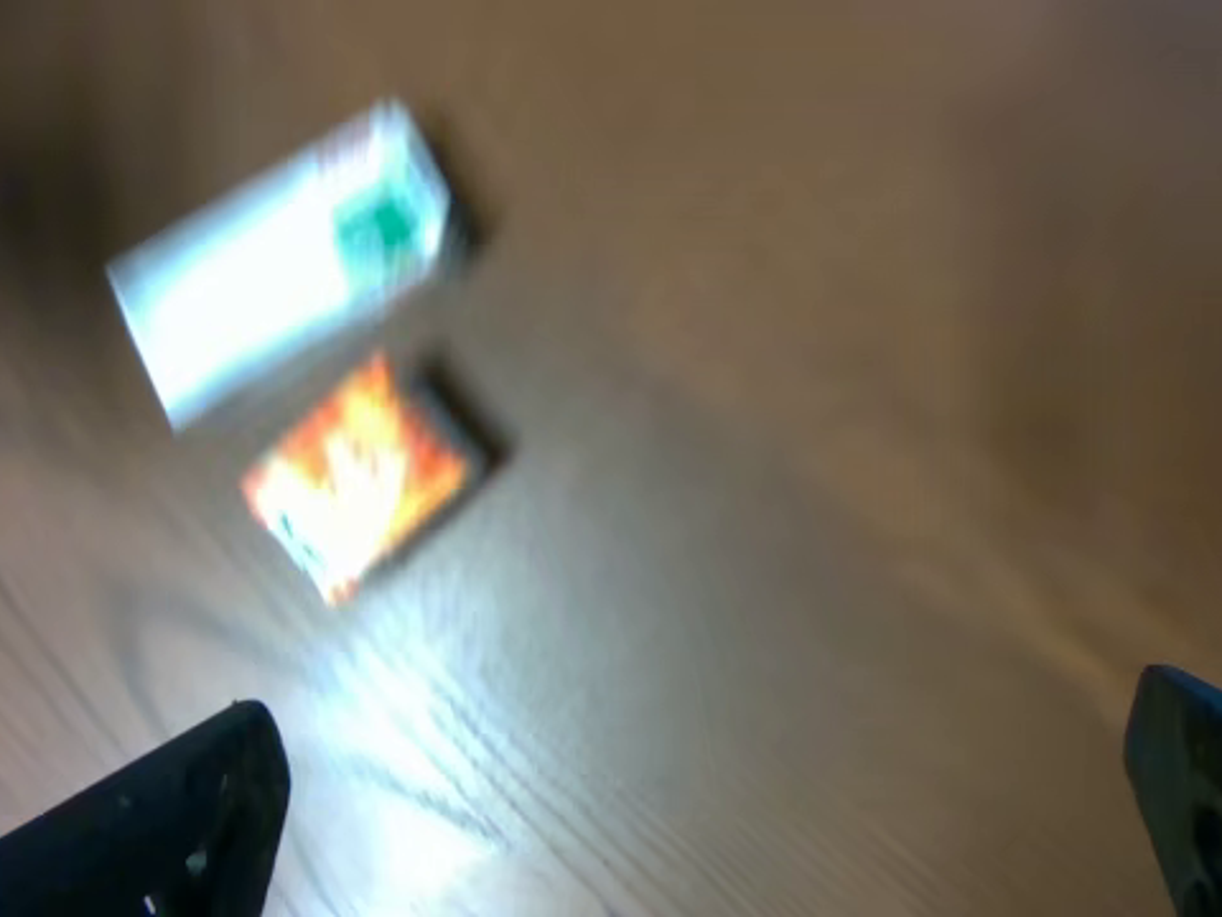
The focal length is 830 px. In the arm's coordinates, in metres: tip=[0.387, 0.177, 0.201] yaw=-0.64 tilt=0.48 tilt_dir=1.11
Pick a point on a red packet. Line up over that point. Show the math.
Red packet: pixel (370, 469)
Spot straight below the gripper: (742, 577)
Offset right in the picture ≈ -0.127 m
Offset up in the picture ≈ 0.037 m
Picture right, in the arm's axes = (cos(yaw), sin(yaw)) = (cos(-0.64), sin(-0.64)) = (0.802, -0.597)
Picture up, in the arm's axes = (-sin(yaw), cos(yaw)) = (0.597, 0.802)
Move = offset right × picture right + offset up × picture up = -0.127 × (0.802, -0.597) + 0.037 × (0.597, 0.802) = (-0.080, 0.105) m
New position = tip + move = (0.387, 0.177) + (-0.080, 0.105) = (0.307, 0.282) m
Distance to move = √((-0.080)² + 0.105²) = 0.132 m
Lined up to begin with (within 0.02 m)? 0.132 ≥ 0.02, so no
